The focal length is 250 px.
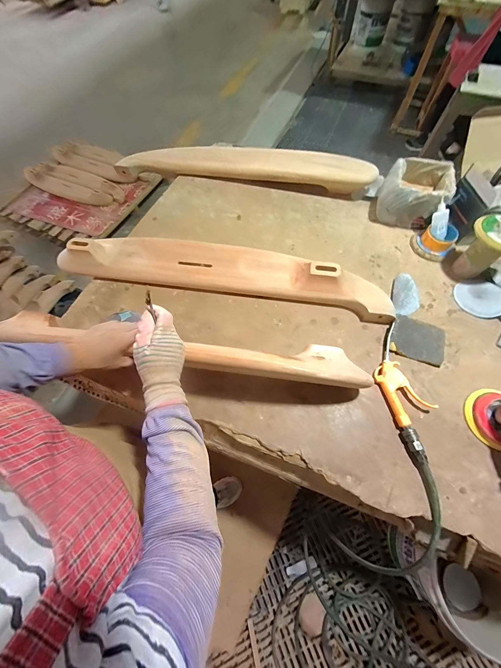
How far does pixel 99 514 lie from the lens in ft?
0.661

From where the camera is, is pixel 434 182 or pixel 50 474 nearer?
pixel 50 474

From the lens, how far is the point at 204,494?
0.295 m

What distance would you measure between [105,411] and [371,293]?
138.1 cm

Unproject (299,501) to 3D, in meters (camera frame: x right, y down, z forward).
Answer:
(0.217, 0.743, 1.123)

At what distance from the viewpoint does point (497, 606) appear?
2.731ft

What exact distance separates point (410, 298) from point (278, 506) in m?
1.027

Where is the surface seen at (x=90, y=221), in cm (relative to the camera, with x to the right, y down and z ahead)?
(-109.2, -77.0, 173.5)

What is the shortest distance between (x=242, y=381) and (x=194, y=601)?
0.380 metres

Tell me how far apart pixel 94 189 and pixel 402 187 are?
6.521 ft

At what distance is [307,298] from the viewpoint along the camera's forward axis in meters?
0.622

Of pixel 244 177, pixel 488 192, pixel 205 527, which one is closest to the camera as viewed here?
pixel 205 527

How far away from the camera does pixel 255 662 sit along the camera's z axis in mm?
934

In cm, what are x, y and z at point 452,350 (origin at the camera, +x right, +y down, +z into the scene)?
(45.8, 3.7, 57.6)

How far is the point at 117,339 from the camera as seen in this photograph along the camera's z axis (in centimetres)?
44.0

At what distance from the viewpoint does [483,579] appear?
93.8cm

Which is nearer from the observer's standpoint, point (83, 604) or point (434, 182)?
point (83, 604)

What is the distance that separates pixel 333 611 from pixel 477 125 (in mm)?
1643

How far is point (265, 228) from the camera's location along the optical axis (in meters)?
0.767

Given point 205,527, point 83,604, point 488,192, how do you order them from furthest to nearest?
point 488,192, point 205,527, point 83,604

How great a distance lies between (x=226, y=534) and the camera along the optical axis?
1.094 meters

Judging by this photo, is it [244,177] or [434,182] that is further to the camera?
[244,177]

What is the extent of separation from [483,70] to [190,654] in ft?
3.804
